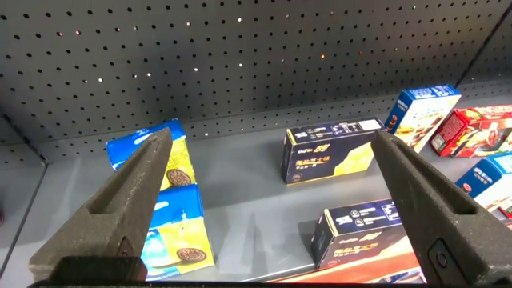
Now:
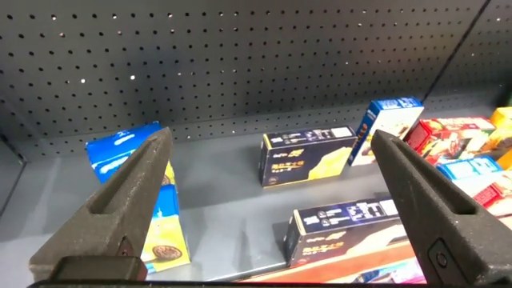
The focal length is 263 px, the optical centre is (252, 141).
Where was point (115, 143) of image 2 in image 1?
[135, 142]
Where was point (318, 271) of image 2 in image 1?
[348, 273]
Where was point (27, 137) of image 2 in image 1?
[48, 138]
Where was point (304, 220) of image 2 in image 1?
[336, 220]
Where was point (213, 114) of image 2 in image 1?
[231, 109]
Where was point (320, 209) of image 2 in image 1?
[352, 208]
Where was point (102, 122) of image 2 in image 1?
[120, 121]
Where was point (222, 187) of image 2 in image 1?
[243, 185]
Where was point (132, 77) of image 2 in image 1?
[148, 73]
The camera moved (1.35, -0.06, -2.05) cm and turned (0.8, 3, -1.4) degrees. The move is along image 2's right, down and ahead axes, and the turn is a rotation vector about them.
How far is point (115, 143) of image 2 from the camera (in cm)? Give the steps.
Same point in image 1: (135, 142)
Lens distortion: small
Corrected for the turn = (135, 142) rotated by (-0.8, -3, 1.4) degrees = (118, 143)
Disparity in x = 118 - 115 = 3 px, too small to triangulate
Estimated depth: about 33.8 cm
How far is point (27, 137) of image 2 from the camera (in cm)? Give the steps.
Same point in image 1: (48, 138)
Lens distortion: small
Corrected for the turn = (48, 138) rotated by (-0.8, -3, 1.4) degrees = (25, 136)
Disparity in x = 25 - 27 = -2 px, too small to triangulate
Estimated depth: about 44.8 cm
